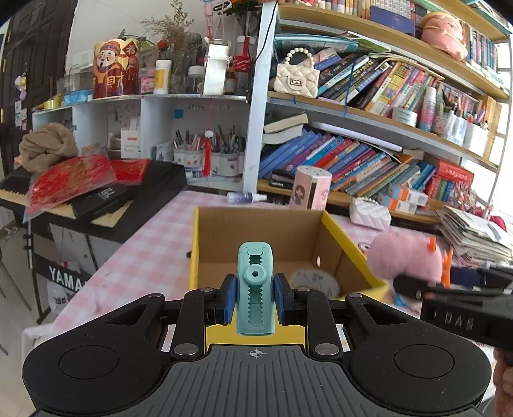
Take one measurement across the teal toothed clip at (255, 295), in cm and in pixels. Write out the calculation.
Actual size ≈ 5.3 cm
Opposite edges: (255, 241), (255, 336)
Size in the image = 336 - 241 = 95 px
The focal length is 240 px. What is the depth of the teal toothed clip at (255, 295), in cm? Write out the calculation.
Depth = focal length · actual size / size in the image = 240 · 5.3 / 95 = 13.4 cm
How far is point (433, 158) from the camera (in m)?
0.71
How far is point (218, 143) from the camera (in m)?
0.85
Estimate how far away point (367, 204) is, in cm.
65.1
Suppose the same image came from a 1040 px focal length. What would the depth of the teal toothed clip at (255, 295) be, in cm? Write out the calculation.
Depth = focal length · actual size / size in the image = 1040 · 5.3 / 95 = 58.0 cm
